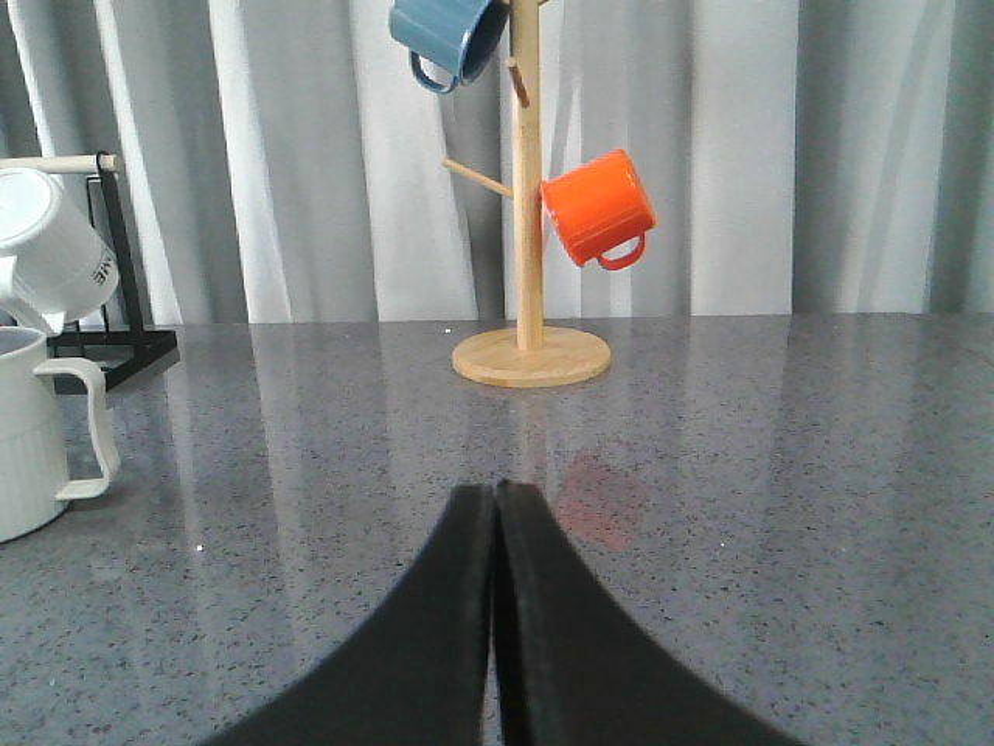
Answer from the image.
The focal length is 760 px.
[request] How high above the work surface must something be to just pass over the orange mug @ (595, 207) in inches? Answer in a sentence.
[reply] Measured up from the work surface, the highest point of the orange mug @ (595, 207) is at 6.2 inches.
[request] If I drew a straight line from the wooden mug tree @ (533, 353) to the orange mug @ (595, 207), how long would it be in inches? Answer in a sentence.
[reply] Between the wooden mug tree @ (533, 353) and the orange mug @ (595, 207), the distance is 5.1 inches.
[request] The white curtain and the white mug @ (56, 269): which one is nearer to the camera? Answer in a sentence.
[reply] When the white curtain and the white mug @ (56, 269) are compared by distance to the camera, the closer is the white mug.
